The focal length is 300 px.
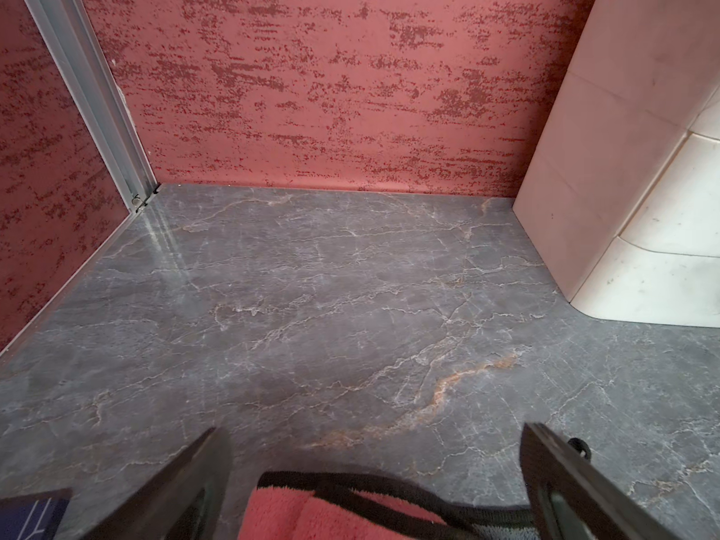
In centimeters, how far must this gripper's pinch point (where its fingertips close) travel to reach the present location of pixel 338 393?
12.6

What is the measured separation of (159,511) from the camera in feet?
0.224

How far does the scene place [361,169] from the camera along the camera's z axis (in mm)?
443

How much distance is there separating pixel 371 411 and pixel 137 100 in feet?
1.448

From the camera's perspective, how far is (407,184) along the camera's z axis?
45.8 cm

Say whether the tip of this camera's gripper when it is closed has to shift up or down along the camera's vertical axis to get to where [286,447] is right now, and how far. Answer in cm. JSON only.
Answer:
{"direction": "down", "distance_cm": 5.3}

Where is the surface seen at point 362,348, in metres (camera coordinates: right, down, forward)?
(0.002, 0.059, 0.243)

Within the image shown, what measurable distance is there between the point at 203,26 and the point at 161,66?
7.1 centimetres

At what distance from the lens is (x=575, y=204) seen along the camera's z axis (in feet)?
0.925

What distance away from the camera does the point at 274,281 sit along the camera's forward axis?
0.963ft

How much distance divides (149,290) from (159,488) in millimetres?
252

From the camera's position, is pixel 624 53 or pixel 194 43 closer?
pixel 624 53

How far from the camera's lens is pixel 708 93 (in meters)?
0.170

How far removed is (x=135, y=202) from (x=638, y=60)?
0.571 metres

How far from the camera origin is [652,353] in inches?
9.72

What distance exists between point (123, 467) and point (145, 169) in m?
0.378

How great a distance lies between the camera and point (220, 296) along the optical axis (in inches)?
10.93

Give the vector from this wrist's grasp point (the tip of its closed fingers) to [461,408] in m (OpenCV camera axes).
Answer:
(0.067, 0.041, 0.115)

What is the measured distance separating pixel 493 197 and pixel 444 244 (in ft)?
0.475

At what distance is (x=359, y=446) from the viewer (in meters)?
0.192

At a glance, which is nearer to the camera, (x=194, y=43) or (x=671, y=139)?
(x=671, y=139)

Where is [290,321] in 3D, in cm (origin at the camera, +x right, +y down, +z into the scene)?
(-5.8, 4.1, 26.0)

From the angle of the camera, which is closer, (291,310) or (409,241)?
(291,310)

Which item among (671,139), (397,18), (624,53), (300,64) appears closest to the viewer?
(671,139)

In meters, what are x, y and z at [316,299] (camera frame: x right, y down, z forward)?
(-0.039, 0.025, 0.279)

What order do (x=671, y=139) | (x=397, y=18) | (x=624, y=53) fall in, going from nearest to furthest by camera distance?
(x=671, y=139) → (x=624, y=53) → (x=397, y=18)

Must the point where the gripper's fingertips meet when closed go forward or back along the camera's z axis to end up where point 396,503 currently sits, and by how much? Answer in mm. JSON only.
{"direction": "forward", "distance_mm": 66}
